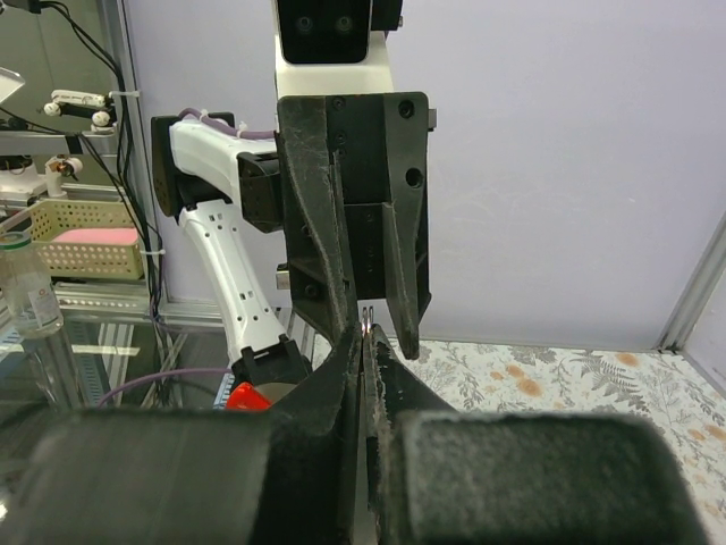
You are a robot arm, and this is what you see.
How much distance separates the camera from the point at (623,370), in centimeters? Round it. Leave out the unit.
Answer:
79
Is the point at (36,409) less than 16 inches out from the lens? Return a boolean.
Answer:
false
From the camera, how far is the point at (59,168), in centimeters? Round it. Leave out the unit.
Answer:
117
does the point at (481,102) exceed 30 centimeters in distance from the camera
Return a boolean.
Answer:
true
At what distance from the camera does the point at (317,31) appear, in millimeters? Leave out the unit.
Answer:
199
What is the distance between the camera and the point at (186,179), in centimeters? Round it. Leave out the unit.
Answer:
52
